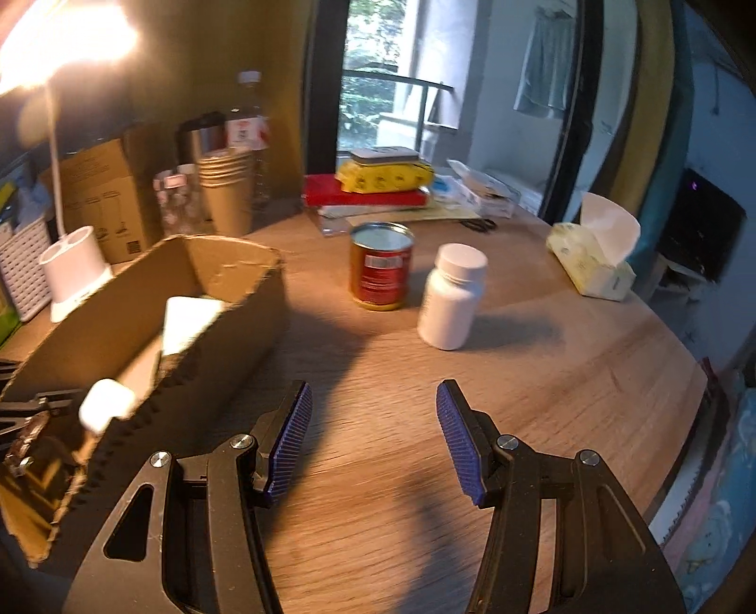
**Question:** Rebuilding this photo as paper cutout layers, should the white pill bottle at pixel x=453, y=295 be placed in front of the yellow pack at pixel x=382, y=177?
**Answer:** yes

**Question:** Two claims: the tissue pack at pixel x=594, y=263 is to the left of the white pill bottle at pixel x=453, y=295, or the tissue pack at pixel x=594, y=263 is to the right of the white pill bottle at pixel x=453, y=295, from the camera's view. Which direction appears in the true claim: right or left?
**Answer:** right

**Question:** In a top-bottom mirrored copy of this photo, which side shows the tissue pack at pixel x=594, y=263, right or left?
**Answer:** right

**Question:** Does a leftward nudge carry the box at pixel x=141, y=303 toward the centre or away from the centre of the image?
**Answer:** away from the centre

